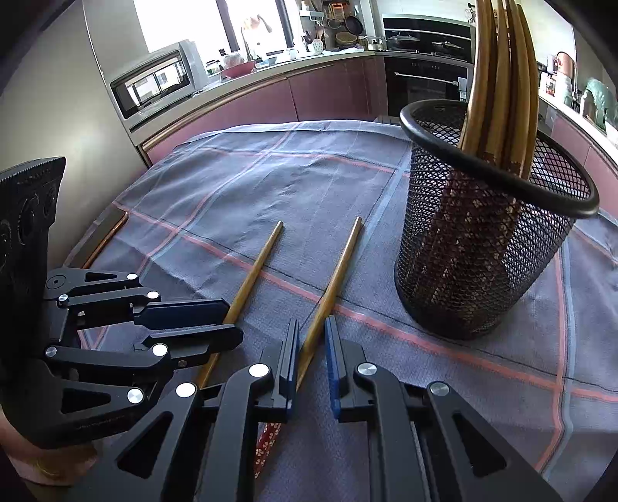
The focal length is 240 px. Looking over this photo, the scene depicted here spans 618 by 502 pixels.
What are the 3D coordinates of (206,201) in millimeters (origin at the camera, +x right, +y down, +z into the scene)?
(-112, -72, 233)

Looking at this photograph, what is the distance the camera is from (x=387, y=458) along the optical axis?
42 mm

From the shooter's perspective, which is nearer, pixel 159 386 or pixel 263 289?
pixel 159 386

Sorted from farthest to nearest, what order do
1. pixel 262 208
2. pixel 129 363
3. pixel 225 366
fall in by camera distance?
pixel 262 208 → pixel 225 366 → pixel 129 363

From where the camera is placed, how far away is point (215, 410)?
0.07 m

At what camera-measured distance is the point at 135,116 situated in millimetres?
524

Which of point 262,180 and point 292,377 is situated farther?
point 262,180

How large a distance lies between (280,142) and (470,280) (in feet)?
0.97

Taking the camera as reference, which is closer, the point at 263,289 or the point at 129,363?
the point at 129,363

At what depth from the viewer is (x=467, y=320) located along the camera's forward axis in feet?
0.31

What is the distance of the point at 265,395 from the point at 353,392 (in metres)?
0.03

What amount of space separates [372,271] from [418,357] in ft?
0.20

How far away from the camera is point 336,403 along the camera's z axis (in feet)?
0.23

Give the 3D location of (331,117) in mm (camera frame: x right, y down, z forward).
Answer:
(133, -932, 1265)

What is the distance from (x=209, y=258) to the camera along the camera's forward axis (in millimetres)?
179

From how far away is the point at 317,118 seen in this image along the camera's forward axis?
44.94 inches

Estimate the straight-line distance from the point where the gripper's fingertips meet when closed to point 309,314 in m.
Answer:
0.01

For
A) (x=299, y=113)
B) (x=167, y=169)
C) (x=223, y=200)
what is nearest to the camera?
(x=223, y=200)

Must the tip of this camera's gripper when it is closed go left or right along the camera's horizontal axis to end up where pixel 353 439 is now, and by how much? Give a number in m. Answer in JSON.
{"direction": "right", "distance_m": 0.019}

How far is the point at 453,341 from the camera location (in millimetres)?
109

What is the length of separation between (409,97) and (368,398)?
243.7 centimetres

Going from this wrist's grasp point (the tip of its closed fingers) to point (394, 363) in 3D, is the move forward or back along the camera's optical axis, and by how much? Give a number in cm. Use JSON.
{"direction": "back", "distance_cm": 1.9}

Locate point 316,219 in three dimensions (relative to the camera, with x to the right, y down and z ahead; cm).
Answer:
(0.5, -3.8, 18.5)

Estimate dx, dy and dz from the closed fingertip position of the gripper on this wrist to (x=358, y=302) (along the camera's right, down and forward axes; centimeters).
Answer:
(2.7, -1.6, 0.6)

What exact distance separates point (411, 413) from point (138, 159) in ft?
2.11

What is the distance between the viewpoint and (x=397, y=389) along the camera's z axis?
6.8 centimetres

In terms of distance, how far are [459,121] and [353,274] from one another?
11.2 cm
